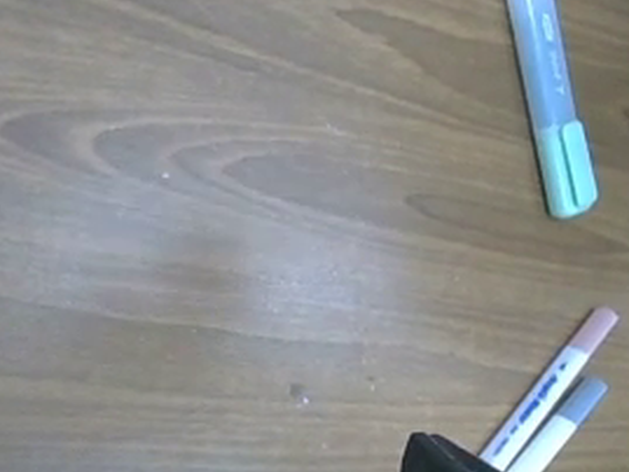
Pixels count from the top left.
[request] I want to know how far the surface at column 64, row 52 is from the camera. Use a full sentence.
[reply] The scene depth at the surface at column 64, row 52 is 338 mm.
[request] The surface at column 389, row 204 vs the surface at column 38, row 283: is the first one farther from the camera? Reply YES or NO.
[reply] YES.
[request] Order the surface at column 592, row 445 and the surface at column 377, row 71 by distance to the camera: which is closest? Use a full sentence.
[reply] Checking the surface at column 592, row 445 against the surface at column 377, row 71, the one with less depth is the surface at column 377, row 71.
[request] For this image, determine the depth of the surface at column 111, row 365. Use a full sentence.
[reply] From the look of it, the surface at column 111, row 365 is 342 mm from the camera.
